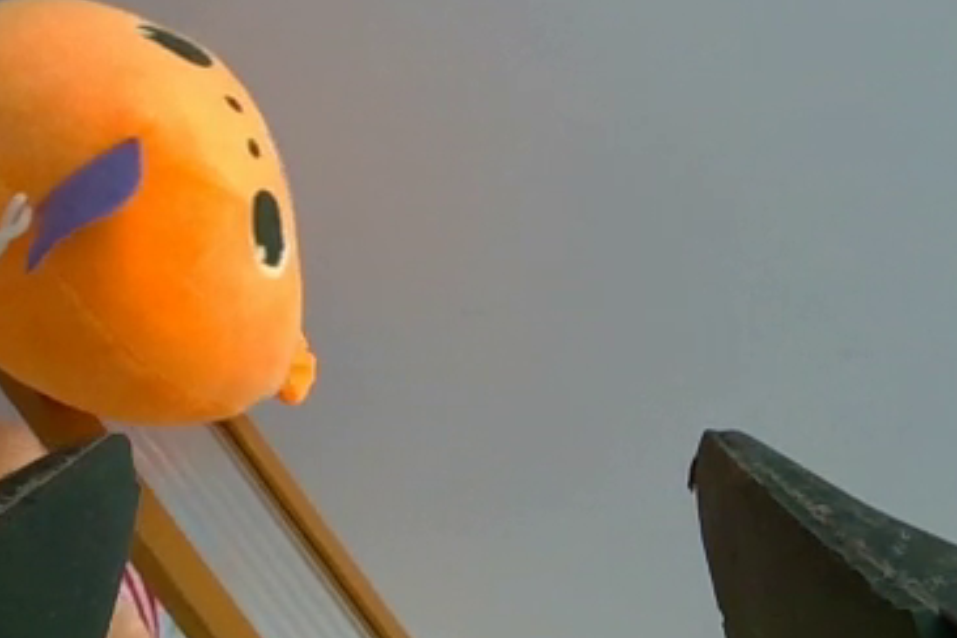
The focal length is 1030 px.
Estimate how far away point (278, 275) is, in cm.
25.7
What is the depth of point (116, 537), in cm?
14.1
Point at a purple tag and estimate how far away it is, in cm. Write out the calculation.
Pixel: (113, 176)
Endpoints: (35, 234), (142, 158)
Size in the image = sqrt((142 - 35)^2 + (234 - 158)^2) = 131 px
Physical size ≈ 2.7 cm
Distance from the camera = focal length * physical size / size in the image = 1030 * 2.7 / 131 = 21.2 cm
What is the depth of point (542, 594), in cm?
63.5
